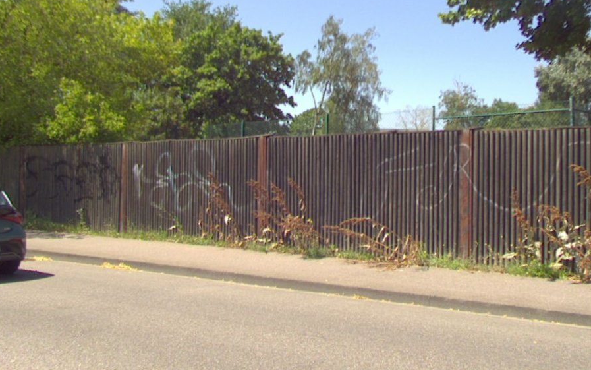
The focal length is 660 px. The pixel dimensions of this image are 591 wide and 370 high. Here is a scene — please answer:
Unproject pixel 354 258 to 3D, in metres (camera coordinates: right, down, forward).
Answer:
(0.97, 1.18, 10.94)

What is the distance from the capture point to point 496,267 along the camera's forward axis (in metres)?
9.65

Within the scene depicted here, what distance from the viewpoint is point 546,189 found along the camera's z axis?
374 inches

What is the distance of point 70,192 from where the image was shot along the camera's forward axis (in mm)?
15892

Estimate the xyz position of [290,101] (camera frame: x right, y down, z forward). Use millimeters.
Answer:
(-575, -8678, 69873)

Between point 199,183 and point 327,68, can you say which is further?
point 327,68

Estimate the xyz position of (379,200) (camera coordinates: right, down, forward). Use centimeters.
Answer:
(140, 25, 1101)

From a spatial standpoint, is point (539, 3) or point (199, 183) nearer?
point (199, 183)

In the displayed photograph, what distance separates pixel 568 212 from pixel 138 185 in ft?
30.1

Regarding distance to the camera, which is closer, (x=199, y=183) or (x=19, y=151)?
(x=199, y=183)

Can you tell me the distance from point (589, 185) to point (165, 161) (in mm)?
8333

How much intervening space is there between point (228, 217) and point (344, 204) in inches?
85.6

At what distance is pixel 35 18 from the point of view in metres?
16.4

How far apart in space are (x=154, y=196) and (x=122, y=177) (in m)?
1.16

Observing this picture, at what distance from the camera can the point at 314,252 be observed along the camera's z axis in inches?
433

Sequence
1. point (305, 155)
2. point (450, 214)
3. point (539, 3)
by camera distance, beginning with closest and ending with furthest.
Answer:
point (450, 214), point (305, 155), point (539, 3)

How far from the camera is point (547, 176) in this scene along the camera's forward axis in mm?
9493

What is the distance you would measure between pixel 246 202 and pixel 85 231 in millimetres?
4708

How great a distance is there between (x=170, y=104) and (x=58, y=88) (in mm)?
39161

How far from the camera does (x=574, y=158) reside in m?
9.21

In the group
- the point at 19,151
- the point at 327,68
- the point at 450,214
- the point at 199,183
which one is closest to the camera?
the point at 450,214

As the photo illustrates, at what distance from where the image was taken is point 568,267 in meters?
9.14

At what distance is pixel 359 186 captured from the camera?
11.2m
